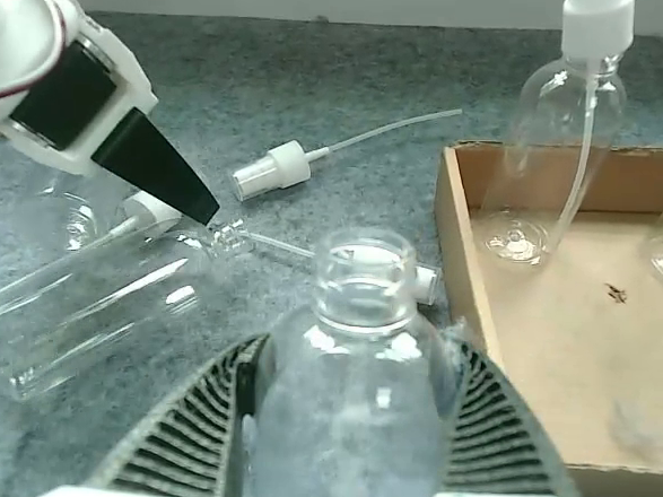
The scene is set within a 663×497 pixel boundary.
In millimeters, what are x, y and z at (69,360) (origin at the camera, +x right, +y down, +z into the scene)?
(-113, 48, 222)

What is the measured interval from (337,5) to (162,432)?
16.03 inches

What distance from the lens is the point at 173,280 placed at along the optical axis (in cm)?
25.1

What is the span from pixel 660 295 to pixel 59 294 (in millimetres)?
291

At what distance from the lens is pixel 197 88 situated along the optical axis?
360 mm

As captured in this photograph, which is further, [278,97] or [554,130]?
[278,97]

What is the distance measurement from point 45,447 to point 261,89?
25.8 centimetres

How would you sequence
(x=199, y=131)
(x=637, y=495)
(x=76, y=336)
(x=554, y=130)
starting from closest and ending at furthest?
(x=637, y=495)
(x=554, y=130)
(x=76, y=336)
(x=199, y=131)

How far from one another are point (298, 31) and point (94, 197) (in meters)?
0.22

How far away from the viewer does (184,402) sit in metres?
0.10

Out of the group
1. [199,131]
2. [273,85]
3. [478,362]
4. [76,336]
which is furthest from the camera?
[273,85]

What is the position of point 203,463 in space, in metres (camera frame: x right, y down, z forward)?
(-0.021, 0.036, 0.085)

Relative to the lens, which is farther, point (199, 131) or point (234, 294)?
point (199, 131)

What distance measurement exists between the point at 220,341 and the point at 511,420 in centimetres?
16.0

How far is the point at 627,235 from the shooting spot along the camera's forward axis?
0.901ft

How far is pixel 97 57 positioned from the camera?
0.16m

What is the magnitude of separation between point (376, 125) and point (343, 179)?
0.190 ft

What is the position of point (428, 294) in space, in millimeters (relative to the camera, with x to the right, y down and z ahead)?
(44, 21, 229)

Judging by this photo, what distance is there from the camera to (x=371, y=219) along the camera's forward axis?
0.28 metres

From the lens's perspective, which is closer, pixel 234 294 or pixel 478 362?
pixel 478 362

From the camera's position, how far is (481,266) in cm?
25.8

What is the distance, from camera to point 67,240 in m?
0.27

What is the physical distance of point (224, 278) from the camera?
0.25 metres
